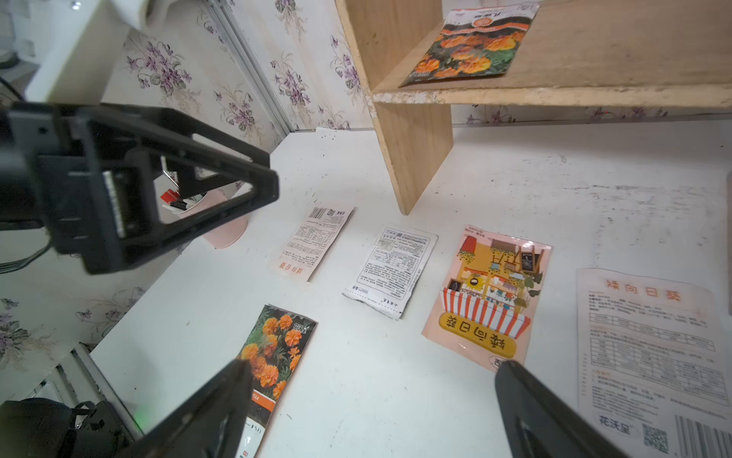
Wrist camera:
The true length of the marigold packet at pixel (484, 309), not its pixel size, is 17.1 cm.
The distance between the lens and the marigold packet at pixel (484, 309) is 32.6 cm.
